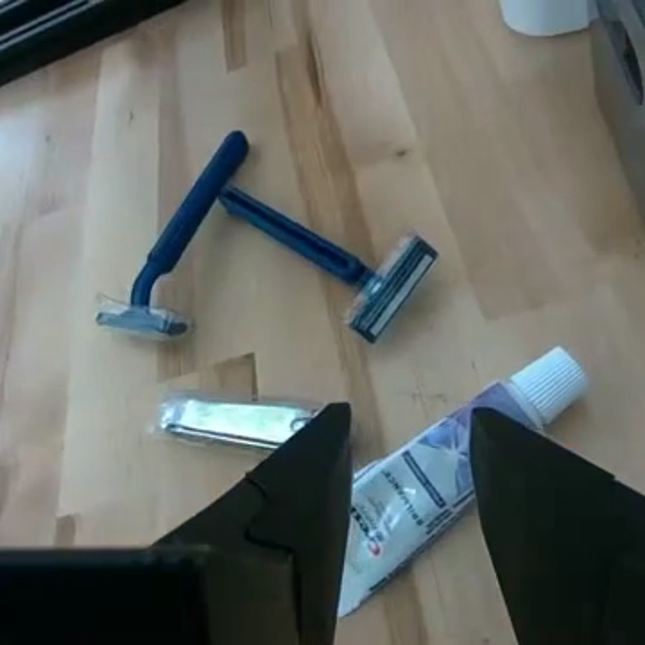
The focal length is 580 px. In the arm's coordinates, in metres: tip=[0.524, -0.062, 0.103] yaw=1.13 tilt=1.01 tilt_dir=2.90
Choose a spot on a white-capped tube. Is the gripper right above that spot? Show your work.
White-capped tube: at (434, 482)
Where the gripper would land: (472, 542)
Error right in the image ≈ -0.007 m
Error up in the image ≈ 0.013 m
Image right, in the arm's axes = (cos(yaw), sin(yaw)) = (cos(1.13), sin(1.13)) = (0.427, 0.904)
Image up, in the arm's axes = (-sin(yaw), cos(yaw)) = (-0.904, 0.427)
Move = error right · image right + error up · image up = -0.007 · (0.427, 0.904) + 0.013 · (-0.904, 0.427) = (-0.015, -0.001) m
Goal = tip + move = (0.524, -0.062) + (-0.015, -0.001) = (0.509, -0.063) m
Distance to move = √((-0.015)² + (-0.001)²) = 0.015 m
Lined up (within 0.02 m)? 0.015 < 0.02, so yes
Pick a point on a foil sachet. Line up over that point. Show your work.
Foil sachet: at (235, 421)
Where the gripper would land: (472, 542)
Error right in the image ≈ -0.076 m
Error up in the image ≈ 0.044 m
Image right, in the arm's axes = (cos(yaw), sin(yaw)) = (cos(1.13), sin(1.13)) = (0.427, 0.904)
Image up, in the arm's axes = (-sin(yaw), cos(yaw)) = (-0.904, 0.427)
Move = error right · image right + error up · image up = -0.076 · (0.427, 0.904) + 0.044 · (-0.904, 0.427) = (-0.072, -0.050) m
Goal = tip + move = (0.524, -0.062) + (-0.072, -0.050) = (0.452, -0.112) m
Distance to move = √((-0.072)² + (-0.050)²) = 0.088 m
Lined up to begin with (within 0.02 m)? 0.088 ≥ 0.02, so no
